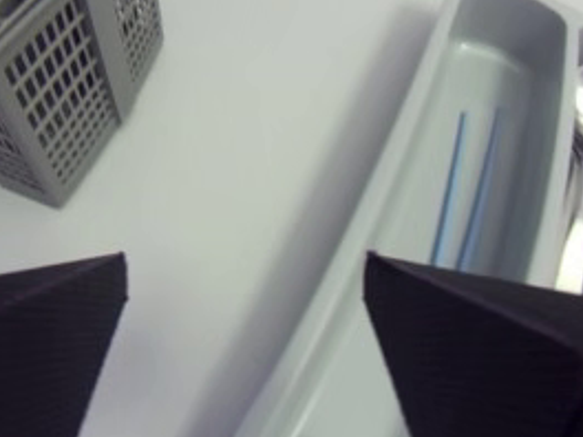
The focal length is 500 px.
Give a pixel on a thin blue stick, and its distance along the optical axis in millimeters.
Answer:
[453,175], 280 millimeters

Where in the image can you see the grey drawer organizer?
(398, 206)

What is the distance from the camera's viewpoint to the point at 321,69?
1.043 ft

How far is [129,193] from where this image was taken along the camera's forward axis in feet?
0.871

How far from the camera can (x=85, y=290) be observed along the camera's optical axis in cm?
8.8

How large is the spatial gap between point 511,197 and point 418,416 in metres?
0.212

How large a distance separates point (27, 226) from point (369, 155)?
198 mm

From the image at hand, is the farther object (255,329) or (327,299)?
(255,329)

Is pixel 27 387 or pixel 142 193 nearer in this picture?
pixel 27 387

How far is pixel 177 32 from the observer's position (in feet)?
1.075

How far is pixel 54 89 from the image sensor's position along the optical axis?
204 millimetres

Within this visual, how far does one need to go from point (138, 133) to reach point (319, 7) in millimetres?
167

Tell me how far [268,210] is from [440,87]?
0.144 metres

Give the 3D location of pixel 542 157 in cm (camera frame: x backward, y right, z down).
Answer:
(-24.6, 13.5, -2.8)

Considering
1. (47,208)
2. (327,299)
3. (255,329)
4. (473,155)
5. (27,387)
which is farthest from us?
(473,155)

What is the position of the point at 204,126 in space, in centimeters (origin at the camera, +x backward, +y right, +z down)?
(-29.0, -5.1, -5.4)

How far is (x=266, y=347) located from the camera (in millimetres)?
232

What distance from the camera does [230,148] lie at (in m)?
0.283

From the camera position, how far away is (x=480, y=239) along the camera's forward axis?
0.261m
